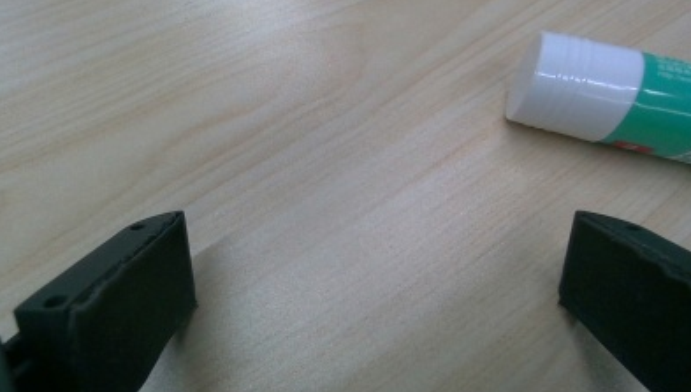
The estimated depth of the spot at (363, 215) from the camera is 10.9 centimeters.
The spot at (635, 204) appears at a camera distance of 11.2 centimeters.
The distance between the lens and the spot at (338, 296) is 9.9 centimeters.
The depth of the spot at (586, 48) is 10.6 centimeters.
